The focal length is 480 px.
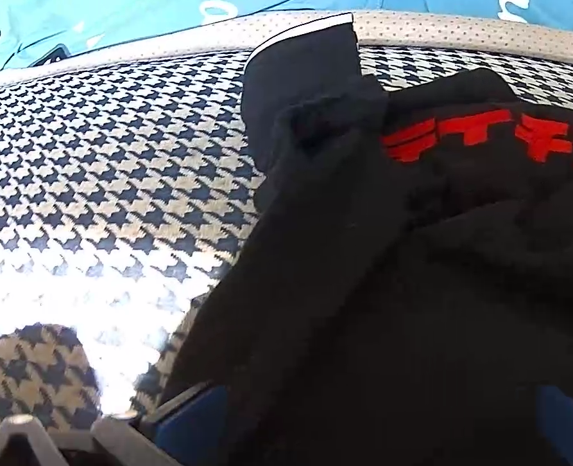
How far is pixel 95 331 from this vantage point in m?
0.221

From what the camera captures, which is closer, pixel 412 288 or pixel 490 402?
pixel 490 402

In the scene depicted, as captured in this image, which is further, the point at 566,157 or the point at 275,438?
the point at 566,157

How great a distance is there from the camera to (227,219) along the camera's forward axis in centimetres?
28.0

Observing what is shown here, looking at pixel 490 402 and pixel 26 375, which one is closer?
pixel 490 402

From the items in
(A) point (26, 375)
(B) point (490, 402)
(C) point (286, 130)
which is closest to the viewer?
(B) point (490, 402)

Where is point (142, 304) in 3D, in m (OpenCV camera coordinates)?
(-0.073, 0.034, 0.233)

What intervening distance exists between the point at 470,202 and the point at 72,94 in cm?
39.3

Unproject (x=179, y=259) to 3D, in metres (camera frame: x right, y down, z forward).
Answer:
(-0.058, 0.013, 0.256)

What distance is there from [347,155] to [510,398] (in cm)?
14.6

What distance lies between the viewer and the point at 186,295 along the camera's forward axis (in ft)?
0.774

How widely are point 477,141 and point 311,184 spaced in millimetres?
114

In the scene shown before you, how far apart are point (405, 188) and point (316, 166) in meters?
0.048

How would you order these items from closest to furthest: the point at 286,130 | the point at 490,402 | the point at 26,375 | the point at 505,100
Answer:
the point at 490,402 → the point at 26,375 → the point at 286,130 → the point at 505,100

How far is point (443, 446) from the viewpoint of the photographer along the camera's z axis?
0.153 metres

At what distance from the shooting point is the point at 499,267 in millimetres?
203

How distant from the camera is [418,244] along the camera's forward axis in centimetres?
22.2

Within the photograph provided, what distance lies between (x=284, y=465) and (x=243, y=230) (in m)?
0.145

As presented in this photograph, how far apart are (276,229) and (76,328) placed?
114 millimetres

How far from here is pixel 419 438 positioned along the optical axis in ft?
0.514

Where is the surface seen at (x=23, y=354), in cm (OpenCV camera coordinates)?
(-13.7, 5.6, 21.1)

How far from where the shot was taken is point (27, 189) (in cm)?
32.1

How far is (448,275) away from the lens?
0.690 feet
